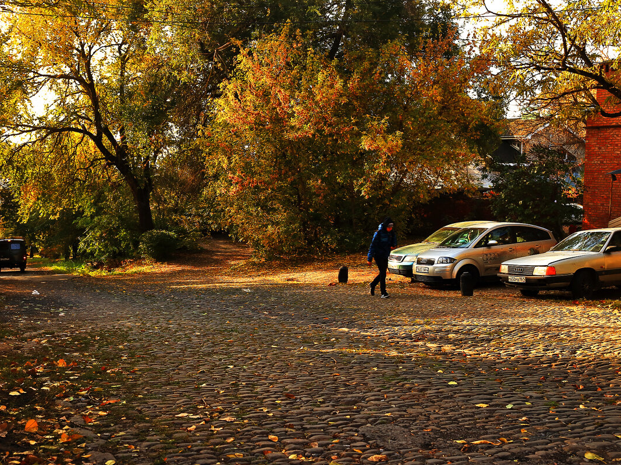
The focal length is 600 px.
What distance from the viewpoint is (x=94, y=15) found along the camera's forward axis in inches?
1074

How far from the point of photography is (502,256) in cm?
1600

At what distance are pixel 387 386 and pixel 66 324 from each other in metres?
7.16

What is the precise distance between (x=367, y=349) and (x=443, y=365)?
4.60ft

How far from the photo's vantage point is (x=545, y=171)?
2378cm

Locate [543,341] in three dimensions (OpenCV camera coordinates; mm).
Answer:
(3505, 1639, 8974)

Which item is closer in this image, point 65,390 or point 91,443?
point 91,443

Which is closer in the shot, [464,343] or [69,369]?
[69,369]

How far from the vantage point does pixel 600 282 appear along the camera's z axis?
13.5 m

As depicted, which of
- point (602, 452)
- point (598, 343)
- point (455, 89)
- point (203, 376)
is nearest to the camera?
point (602, 452)

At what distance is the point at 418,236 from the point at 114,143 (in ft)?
54.4

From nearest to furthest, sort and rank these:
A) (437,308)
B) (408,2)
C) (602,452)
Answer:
(602,452) < (437,308) < (408,2)

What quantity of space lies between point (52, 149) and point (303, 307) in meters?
21.0

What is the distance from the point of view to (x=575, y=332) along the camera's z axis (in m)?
9.58

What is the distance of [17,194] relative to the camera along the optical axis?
30.3 meters

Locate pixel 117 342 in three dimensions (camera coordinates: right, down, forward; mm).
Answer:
(-3051, 1742, 9522)

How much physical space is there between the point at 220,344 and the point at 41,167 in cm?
2353

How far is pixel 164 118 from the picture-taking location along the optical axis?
1114 inches

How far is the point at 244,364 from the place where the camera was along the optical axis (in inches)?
312

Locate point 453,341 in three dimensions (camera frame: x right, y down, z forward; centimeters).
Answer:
(220, 168, 922)

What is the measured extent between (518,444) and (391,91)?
20222 millimetres

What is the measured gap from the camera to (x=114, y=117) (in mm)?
29149

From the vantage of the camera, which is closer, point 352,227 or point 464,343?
point 464,343
